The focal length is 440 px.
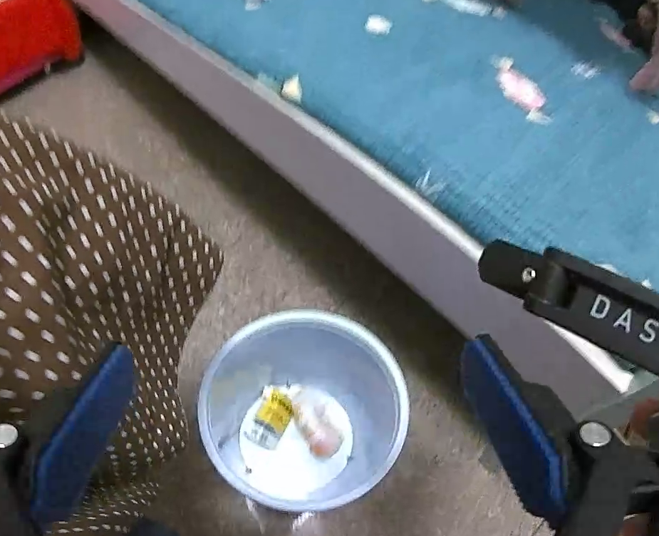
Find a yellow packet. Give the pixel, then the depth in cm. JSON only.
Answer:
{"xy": [272, 414], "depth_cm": 69.1}

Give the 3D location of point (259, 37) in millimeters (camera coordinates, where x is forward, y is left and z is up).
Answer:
(597, 103, 350)

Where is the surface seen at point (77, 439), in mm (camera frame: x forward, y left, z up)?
(74, 50, -37)

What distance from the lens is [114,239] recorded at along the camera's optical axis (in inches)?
8.64

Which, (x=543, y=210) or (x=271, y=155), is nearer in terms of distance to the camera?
(x=543, y=210)

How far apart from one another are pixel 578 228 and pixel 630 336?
0.377 m

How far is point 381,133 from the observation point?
49.8cm

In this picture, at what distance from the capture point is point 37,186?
169 mm

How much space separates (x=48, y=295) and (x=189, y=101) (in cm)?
112.1

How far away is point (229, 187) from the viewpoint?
3.214 ft

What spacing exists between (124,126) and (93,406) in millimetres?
1175

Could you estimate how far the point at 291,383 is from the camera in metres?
0.717

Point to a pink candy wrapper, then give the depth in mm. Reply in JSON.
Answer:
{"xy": [521, 88], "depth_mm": 584}

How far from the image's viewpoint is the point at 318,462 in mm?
679

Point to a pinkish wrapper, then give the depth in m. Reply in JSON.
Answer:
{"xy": [320, 430], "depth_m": 0.690}

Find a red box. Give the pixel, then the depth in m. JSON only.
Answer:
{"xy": [1, 40], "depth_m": 0.900}

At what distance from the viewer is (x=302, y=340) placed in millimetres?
598

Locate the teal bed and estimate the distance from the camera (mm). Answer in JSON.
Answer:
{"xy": [436, 83], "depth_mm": 564}

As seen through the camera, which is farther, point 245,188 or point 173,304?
point 245,188

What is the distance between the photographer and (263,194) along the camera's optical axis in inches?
38.47

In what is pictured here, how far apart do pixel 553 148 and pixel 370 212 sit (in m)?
0.263

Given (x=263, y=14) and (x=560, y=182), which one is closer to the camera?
(x=560, y=182)
